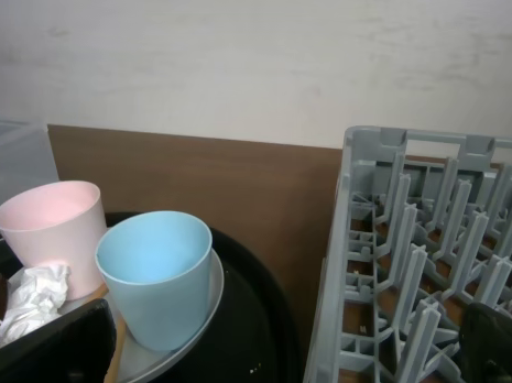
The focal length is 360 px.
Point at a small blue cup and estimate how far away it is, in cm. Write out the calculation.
Position in the image: (154, 250)
Edges: (137, 215), (195, 332)
Apparent size = √((195 - 137)² + (332 - 215)²) = 131 px
True size ≈ 9.5 cm
Depth = focal length × true size / apparent size = 360 × 9.5 / 131 = 26.1 cm
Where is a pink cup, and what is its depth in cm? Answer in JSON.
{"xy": [39, 233], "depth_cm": 25.8}
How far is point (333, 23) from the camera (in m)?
0.53
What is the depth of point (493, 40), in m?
0.51
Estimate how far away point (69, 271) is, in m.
0.29
